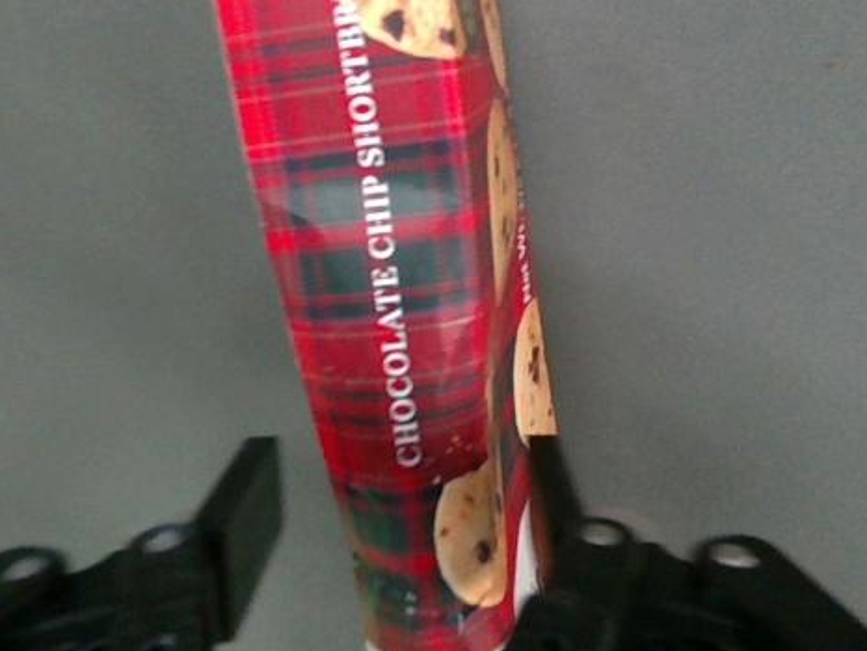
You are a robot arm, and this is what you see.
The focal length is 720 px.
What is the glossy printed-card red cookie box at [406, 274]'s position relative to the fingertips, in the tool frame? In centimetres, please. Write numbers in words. zero centimetres right, five centimetres up, three centimetres back
